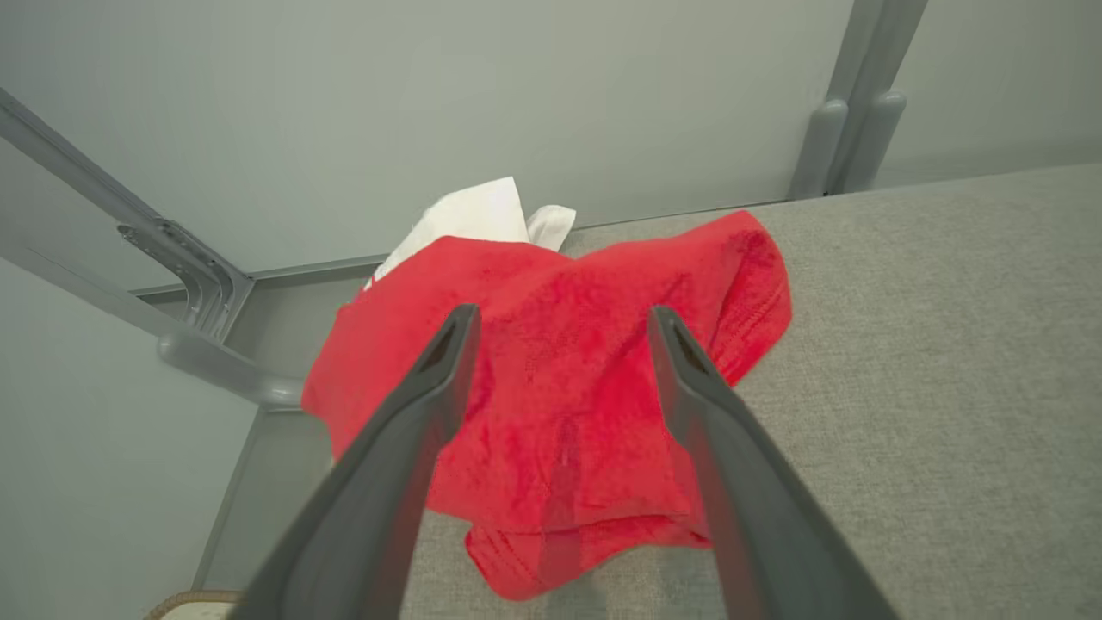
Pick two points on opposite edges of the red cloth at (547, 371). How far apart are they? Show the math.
Physical span ~ 13.4 cm
Edge pixels: (537, 247), (566, 581)
Span in the image = sqrt((566 - 537)**2 + (581 - 247)**2) = 335 px
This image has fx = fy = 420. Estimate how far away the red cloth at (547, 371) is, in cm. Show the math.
Depth = focal length * physical span / span in the image = 420 * 13.4 / 335 = 16.8 cm
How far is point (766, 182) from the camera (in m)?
0.571
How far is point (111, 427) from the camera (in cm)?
41.9
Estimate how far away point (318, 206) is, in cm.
64.8
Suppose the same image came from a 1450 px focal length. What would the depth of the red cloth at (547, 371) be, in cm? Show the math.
Depth = focal length * physical span / span in the image = 1450 * 13.4 / 335 = 58.0 cm
